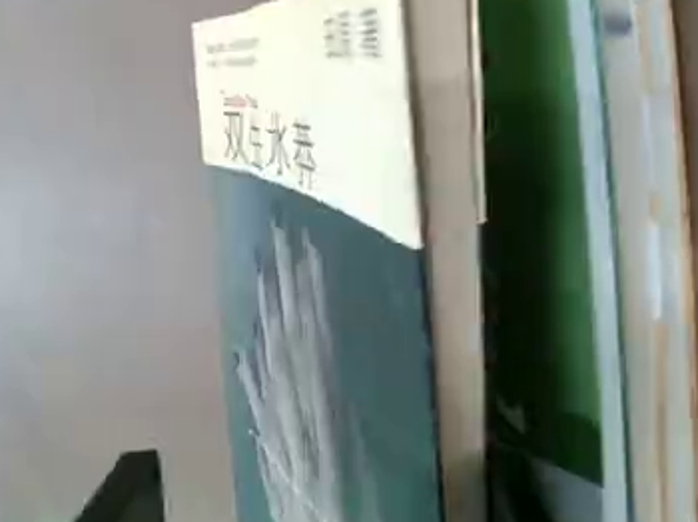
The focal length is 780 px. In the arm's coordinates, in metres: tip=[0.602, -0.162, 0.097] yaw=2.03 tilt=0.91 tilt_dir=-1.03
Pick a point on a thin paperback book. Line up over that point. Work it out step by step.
Thin paperback book: at (330, 315)
Going straight down, the gripper lands at: (386, 446)
Gap right in the image ≈ -0.029 m
Gap up in the image ≈ 0.020 m
Image right, in the arm's axes = (cos(yaw), sin(yaw)) = (cos(2.03), sin(2.03)) = (-0.443, 0.896)
Image up, in the arm's axes = (-sin(yaw), cos(yaw)) = (-0.896, -0.443)
Move = gap right × image right + gap up × image up = -0.029 × (-0.443, 0.896) + 0.020 × (-0.896, -0.443) = (-0.005, -0.035) m
Target = tip + move = (0.602, -0.162) + (-0.005, -0.035) = (0.597, -0.197) m
Distance to move = √((-0.005)² + (-0.035)²) = 0.035 m
Lined up before moving (within 0.02 m)? 0.035 ≥ 0.02, so no
